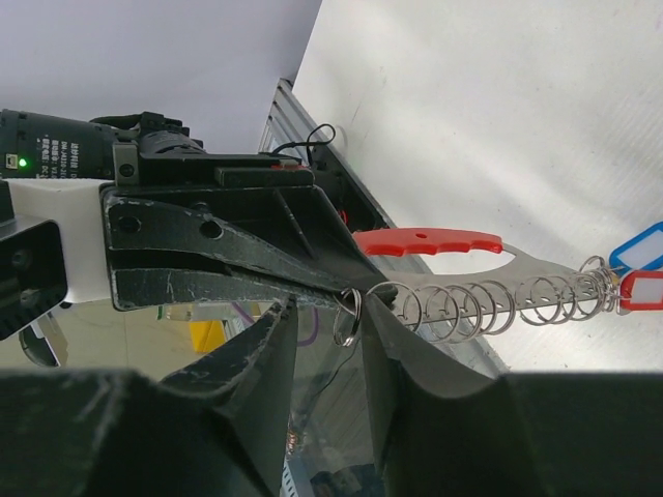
Measured sideways from the fingers, the position of the blue tag at (640, 253) is 19.7cm right.
Ignoring sideways offset, the blue tag at (640, 253) is ahead of the fingertips along the approach axis by 7.9cm.
